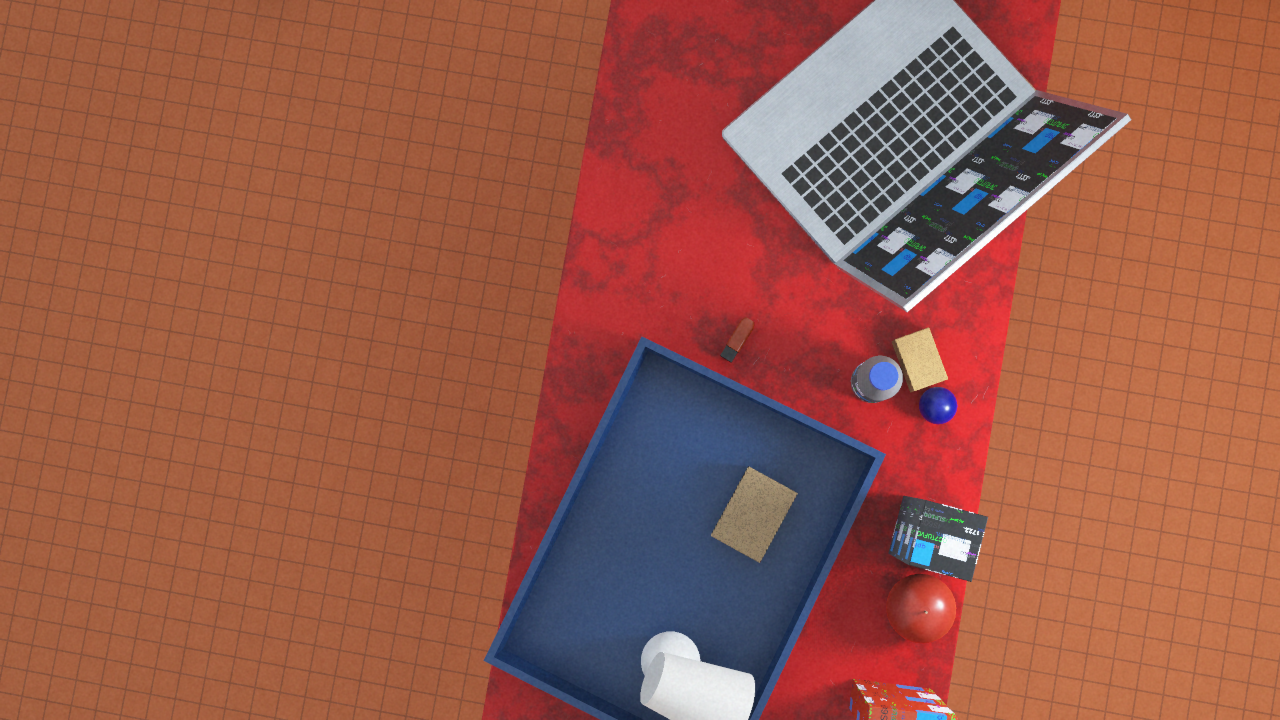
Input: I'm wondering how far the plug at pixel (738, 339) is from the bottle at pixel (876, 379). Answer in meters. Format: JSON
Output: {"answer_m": 0.19}
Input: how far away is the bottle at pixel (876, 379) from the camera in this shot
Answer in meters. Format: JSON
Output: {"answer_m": 1.59}
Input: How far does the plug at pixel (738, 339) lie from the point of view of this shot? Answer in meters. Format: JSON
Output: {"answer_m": 1.72}
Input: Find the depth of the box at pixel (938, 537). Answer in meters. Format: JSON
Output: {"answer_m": 1.52}
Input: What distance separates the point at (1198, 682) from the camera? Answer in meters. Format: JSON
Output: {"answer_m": 2.33}
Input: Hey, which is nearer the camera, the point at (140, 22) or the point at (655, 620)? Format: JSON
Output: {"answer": "point at (655, 620)"}
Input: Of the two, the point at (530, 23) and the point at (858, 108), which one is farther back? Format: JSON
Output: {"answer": "point at (530, 23)"}
